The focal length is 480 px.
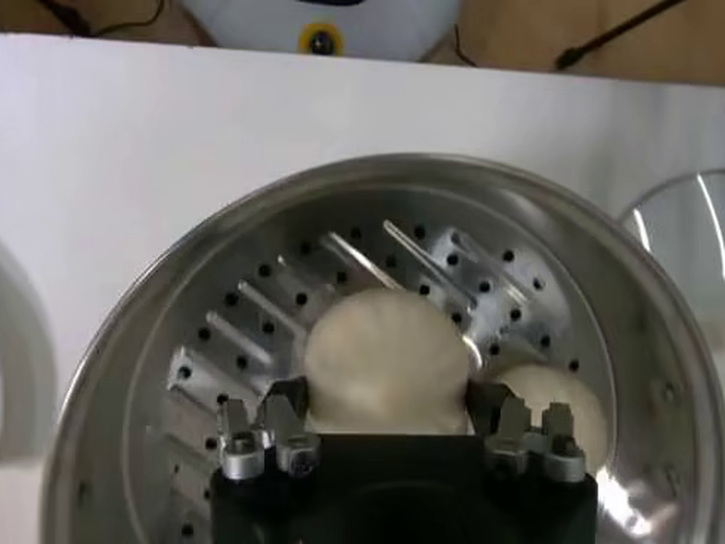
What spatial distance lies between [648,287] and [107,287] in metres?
0.37

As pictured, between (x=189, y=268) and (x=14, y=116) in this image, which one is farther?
(x=14, y=116)

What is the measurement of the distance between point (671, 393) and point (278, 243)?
0.707ft

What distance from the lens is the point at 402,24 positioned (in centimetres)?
93.1

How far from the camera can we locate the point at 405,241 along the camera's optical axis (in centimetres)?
26.9

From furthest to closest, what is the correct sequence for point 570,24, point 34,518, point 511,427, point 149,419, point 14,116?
1. point 570,24
2. point 14,116
3. point 149,419
4. point 34,518
5. point 511,427

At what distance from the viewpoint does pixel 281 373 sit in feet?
0.88

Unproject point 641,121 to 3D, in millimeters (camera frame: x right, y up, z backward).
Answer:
(255, 137, -438)

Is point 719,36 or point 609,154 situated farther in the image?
point 719,36

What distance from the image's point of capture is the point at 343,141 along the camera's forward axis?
1.314 ft

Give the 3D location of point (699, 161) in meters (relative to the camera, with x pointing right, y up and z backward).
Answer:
(0.316, 0.103, -0.450)

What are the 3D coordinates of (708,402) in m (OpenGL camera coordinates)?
(0.159, -0.060, -0.220)

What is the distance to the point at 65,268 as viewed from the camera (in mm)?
376

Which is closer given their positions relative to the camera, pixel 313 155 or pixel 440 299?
pixel 440 299

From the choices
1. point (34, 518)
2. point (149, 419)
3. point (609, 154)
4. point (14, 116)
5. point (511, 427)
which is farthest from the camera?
point (609, 154)

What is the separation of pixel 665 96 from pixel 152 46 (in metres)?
0.45

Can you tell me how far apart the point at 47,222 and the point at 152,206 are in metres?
0.08

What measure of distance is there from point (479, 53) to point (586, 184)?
90.9cm

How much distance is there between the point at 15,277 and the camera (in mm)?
371

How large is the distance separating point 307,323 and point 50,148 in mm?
262

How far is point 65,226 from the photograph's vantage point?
37.3 centimetres

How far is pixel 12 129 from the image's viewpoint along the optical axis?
363 mm

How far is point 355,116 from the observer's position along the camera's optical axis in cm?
40.0
